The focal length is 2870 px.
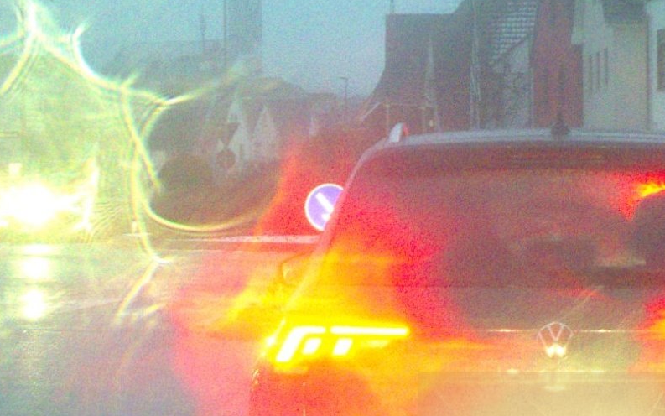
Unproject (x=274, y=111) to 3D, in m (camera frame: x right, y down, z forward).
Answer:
(-0.52, -0.86, 25.88)

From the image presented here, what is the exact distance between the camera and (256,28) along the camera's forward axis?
25877 mm

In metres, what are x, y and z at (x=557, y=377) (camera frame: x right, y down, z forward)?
(0.60, 0.45, 7.68)

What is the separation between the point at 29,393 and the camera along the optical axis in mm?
18685

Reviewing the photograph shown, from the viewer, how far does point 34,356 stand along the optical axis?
22.0 m

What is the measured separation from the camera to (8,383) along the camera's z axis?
19555 mm

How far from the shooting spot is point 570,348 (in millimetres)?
7653

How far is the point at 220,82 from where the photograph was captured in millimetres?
25824

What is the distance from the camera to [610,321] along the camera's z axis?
7.70m

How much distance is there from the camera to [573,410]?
7.63 metres

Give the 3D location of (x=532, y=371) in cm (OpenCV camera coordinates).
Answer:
(54, 44, 769)

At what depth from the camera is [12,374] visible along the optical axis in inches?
814
